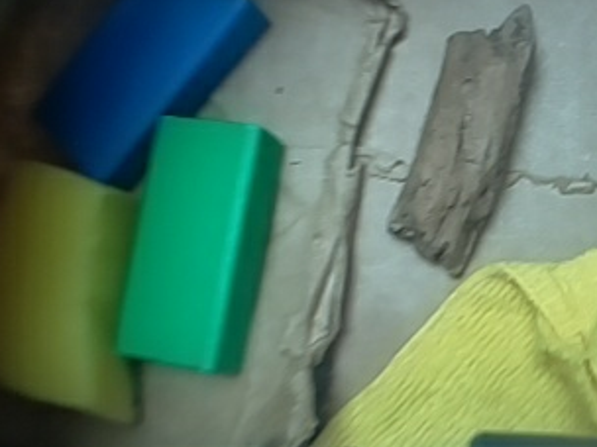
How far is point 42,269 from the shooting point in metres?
0.16

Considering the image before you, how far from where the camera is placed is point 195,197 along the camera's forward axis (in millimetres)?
162

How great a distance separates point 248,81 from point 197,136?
2.4 cm

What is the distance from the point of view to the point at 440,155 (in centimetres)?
14.9

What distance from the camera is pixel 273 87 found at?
0.577ft

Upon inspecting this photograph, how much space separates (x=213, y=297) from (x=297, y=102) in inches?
2.19

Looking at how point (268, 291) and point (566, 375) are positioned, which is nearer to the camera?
point (566, 375)

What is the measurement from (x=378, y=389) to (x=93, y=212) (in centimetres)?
8.0

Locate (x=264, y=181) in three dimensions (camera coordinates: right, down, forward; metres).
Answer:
(-0.009, -0.010, 0.165)

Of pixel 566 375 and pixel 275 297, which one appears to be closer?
pixel 566 375

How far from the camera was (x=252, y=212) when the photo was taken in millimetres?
161

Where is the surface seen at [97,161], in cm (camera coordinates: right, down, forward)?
(-5.1, -1.6, 17.2)

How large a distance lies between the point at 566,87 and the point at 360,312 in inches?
3.04

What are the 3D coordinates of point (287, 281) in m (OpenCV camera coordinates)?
(-0.003, 0.015, 0.167)

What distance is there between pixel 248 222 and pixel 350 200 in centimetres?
2.6

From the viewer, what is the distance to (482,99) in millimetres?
149

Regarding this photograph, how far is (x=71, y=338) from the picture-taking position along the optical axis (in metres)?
0.16

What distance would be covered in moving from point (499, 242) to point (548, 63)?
4.7 centimetres

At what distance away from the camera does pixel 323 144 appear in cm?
17.0

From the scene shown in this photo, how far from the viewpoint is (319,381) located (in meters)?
0.16
